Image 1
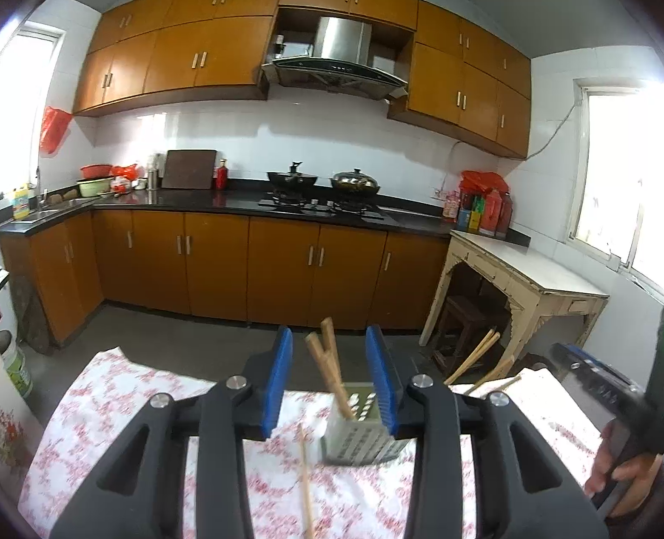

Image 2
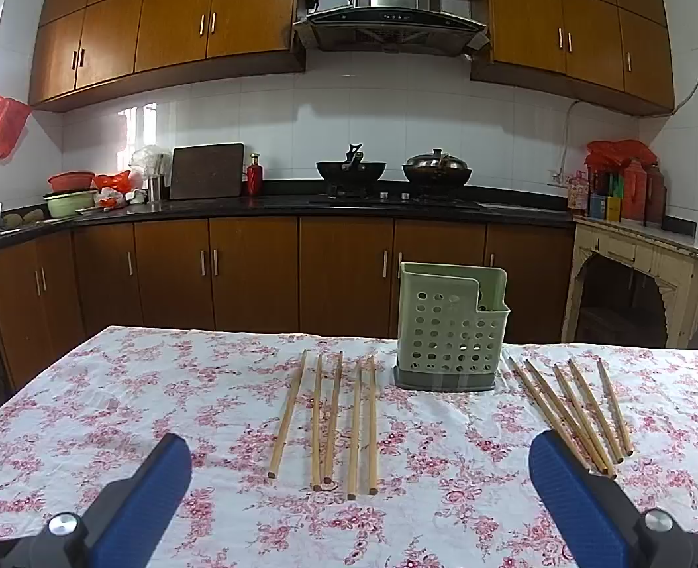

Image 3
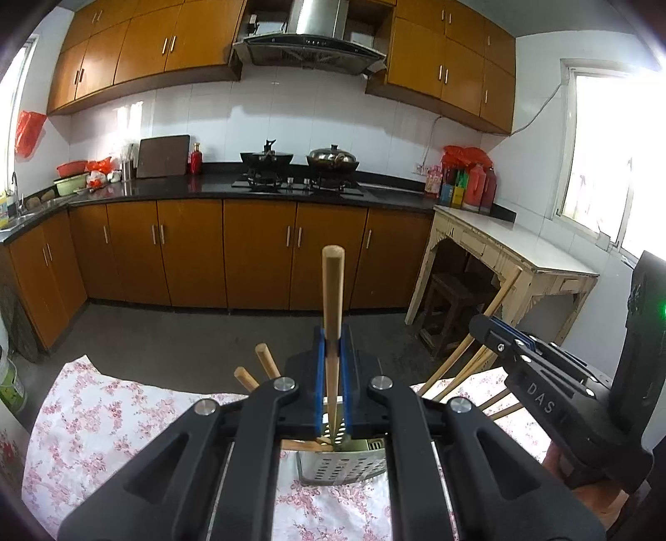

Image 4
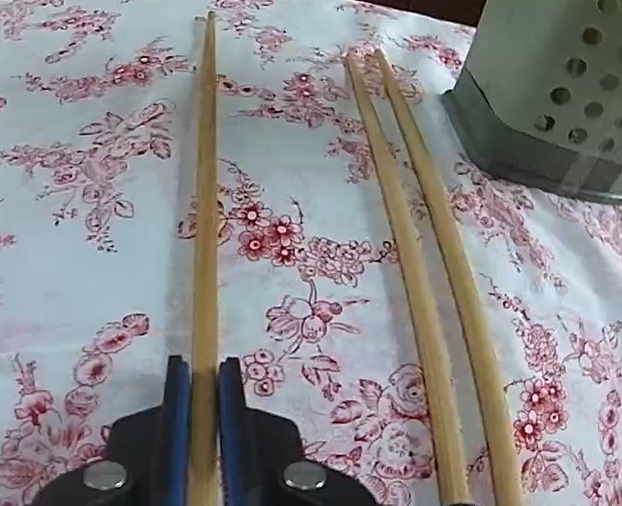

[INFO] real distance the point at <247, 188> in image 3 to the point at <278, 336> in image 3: 0.82m.
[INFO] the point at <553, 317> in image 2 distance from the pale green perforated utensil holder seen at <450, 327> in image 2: 1.45m.
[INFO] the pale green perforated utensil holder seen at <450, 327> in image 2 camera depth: 0.45m.
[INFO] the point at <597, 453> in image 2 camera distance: 0.33m.
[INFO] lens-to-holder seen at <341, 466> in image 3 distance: 0.22m.
